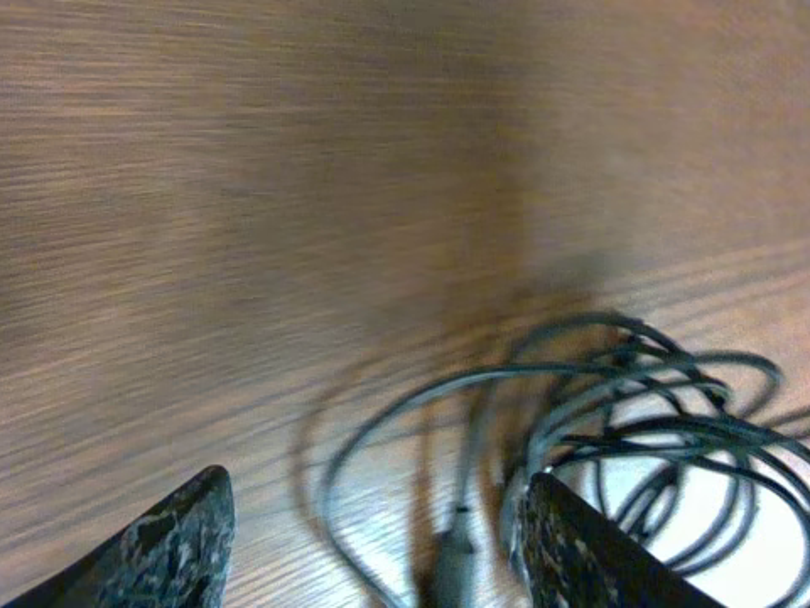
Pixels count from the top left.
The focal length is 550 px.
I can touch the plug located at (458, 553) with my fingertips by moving 2.4 cm right, 8.2 cm down and 5.7 cm forward.
